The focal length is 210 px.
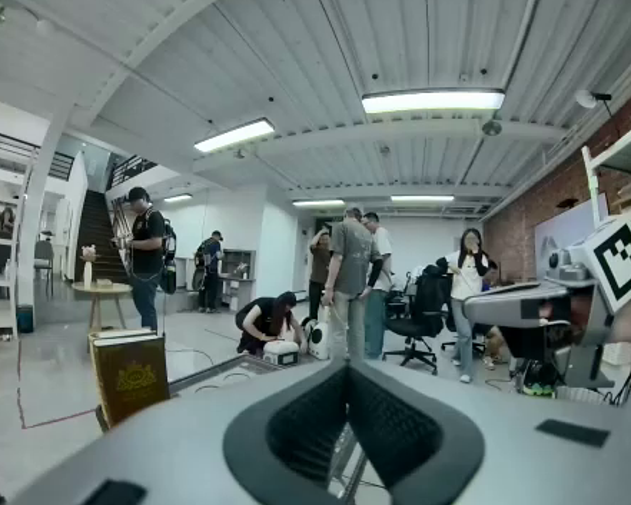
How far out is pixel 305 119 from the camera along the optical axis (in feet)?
8.220

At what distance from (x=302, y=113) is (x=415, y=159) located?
6.262 ft

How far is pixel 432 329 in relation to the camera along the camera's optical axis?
2.017 m

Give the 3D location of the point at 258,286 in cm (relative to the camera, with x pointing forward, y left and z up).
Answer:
(439.8, 118.0, -70.0)

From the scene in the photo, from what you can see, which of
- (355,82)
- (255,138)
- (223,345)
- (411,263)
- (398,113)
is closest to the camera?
(355,82)

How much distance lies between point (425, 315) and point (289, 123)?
2.907 metres

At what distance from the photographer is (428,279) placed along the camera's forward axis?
2416 millimetres

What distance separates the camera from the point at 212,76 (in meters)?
1.812

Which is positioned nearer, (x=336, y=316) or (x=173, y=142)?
(x=336, y=316)

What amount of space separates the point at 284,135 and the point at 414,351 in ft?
10.746

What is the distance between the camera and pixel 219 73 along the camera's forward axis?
1777 mm

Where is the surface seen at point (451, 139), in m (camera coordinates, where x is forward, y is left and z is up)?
(2.389, -1.802, 1.567)

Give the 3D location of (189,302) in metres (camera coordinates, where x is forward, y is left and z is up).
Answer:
(3.973, 2.486, -0.964)

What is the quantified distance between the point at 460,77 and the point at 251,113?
2.364 metres

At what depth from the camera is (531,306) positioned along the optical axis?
133 mm

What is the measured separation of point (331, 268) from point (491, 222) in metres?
4.755

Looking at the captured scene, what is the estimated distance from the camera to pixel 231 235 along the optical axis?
4673mm

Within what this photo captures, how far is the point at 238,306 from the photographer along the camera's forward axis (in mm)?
4171

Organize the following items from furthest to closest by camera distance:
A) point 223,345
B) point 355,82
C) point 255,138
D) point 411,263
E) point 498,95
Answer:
1. point 411,263
2. point 255,138
3. point 223,345
4. point 355,82
5. point 498,95

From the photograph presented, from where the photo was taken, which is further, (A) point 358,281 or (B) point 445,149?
(B) point 445,149

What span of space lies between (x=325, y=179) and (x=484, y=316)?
4464mm

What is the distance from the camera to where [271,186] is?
4.647 m

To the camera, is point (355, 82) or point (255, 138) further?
point (255, 138)
